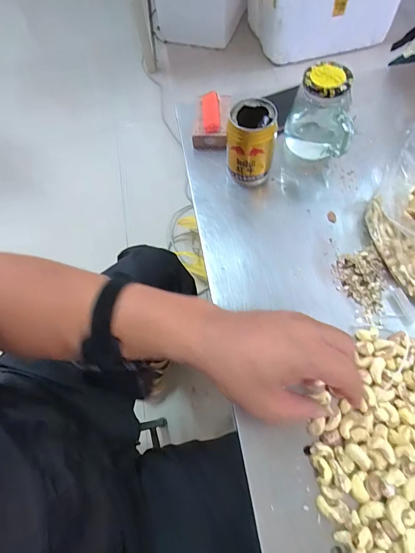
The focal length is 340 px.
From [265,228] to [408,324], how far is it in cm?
20.5

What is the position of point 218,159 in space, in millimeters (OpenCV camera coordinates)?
(17, -174, 504)

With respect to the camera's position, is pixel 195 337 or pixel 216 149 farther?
pixel 216 149

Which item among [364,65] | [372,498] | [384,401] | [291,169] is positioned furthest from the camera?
[364,65]

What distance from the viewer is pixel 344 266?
0.411m

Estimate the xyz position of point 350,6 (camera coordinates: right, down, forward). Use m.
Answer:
(0.599, -1.129, 1.411)

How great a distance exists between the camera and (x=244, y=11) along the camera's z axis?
172.9cm

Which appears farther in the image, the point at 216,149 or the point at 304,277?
the point at 216,149

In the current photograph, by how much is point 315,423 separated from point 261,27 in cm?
166.5

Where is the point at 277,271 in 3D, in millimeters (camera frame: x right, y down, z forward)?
(88, -6, 425)

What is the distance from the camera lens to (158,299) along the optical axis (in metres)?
0.301

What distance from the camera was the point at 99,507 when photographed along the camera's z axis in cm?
28.4

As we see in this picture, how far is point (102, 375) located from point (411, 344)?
327 millimetres

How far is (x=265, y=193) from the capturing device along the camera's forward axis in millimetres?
479

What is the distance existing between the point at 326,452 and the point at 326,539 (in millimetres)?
70

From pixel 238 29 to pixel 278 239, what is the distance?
1769mm

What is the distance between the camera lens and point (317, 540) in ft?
0.994

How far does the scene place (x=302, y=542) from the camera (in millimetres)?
304

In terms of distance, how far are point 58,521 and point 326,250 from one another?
0.382 meters

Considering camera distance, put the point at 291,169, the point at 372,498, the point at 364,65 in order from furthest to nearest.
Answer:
1. the point at 364,65
2. the point at 291,169
3. the point at 372,498

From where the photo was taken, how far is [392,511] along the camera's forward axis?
29.3 centimetres

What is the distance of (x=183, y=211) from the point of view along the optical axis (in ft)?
4.316

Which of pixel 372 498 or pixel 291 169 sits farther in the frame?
pixel 291 169
